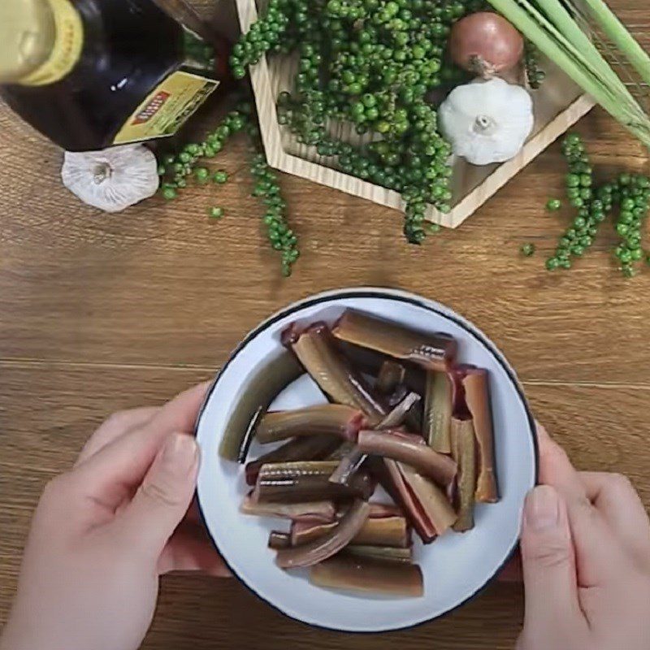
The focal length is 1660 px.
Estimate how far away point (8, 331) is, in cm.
90.5
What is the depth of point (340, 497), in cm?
82.1
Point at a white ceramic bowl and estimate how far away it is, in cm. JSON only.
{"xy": [435, 559], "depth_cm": 82.7}
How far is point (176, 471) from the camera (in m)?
0.778
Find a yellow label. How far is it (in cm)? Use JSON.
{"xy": [166, 107], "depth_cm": 81.7}
